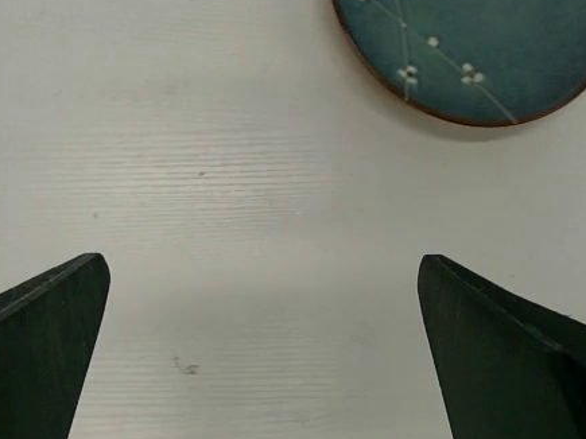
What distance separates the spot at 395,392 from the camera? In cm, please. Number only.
36.2

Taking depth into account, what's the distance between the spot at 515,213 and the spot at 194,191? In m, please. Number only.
0.226

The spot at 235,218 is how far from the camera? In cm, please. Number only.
35.4

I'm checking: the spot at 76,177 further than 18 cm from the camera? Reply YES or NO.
YES.

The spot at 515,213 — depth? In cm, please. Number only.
37.8

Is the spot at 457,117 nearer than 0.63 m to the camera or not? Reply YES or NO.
YES.

